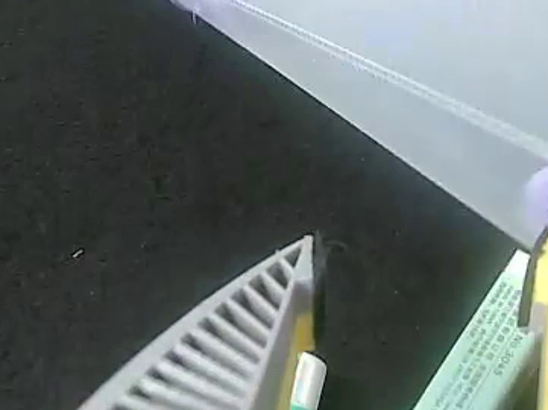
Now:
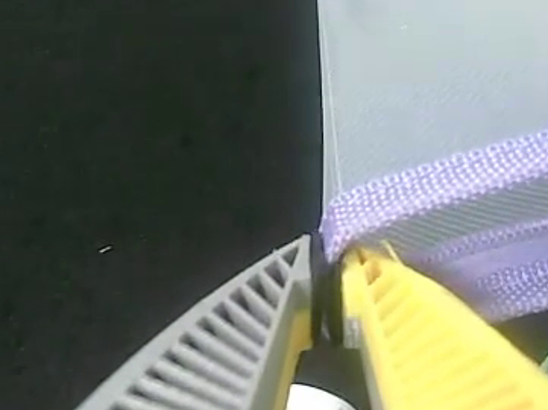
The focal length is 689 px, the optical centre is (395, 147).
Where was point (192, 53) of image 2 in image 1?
[142, 57]
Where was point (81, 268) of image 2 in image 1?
[57, 274]
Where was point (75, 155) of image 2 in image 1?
[40, 170]
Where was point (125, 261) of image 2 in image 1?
[98, 262]
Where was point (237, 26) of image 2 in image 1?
[183, 23]
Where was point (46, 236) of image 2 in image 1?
[21, 250]
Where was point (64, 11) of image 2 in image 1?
[17, 36]
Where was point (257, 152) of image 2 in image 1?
[213, 140]
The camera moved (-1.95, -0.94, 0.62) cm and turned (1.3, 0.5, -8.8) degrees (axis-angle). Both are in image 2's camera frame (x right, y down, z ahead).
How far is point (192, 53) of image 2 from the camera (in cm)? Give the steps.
Same point in image 1: (142, 57)
Lens distortion: small
With the camera's turn undone = (142, 57) rotated by (-1.3, -0.5, 8.8) degrees = (152, 34)
Parallax in x = 152 - 192 = -40 px
Pixels from centre = 152 - 395 = -243 px
Depth = (focal length × move right - pixels from centre × move ahead) / parallax = (689 × (-1.95) - (-243) × 0.62) / (-40) = (-1343.55 - (-150.66)) / (-40) = -1192.89 / (-40) = 29.8 cm
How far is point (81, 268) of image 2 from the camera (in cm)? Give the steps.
Same point in image 1: (57, 274)
Lens distortion: small
With the camera's turn undone = (57, 274) rotated by (-1.3, -0.5, 8.8) degrees = (31, 237)
Parallax in x = 31 - 81 = -50 px
Pixels from centre = 31 - 395 = -364 px
Depth = (focal length × move right - pixels from centre × move ahead) / parallax = (689 × (-1.95) - (-364) × 0.62) / (-50) = (-1343.55 - (-225.68)) / (-50) = -1117.87 / (-50) = 22.4 cm
